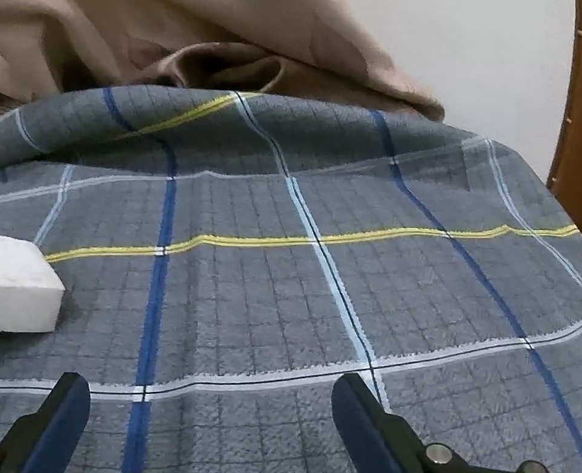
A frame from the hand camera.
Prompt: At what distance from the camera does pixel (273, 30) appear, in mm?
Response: around 327 mm

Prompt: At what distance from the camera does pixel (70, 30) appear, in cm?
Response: around 27.7 cm

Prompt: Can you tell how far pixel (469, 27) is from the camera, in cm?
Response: around 45.0 cm

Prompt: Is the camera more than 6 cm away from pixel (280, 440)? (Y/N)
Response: Y

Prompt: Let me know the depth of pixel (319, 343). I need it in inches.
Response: around 6.9 in

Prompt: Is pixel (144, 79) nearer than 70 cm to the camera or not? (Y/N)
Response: Y

